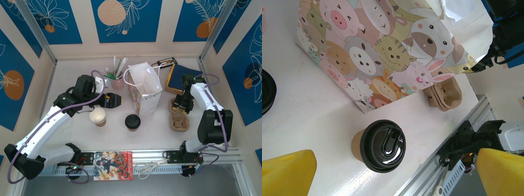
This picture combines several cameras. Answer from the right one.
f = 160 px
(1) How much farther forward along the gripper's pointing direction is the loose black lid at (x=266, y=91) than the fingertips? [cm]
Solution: 15.9 centimetres along the approach axis.
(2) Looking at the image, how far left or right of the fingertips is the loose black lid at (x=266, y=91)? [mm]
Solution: Something like 203 millimetres left.
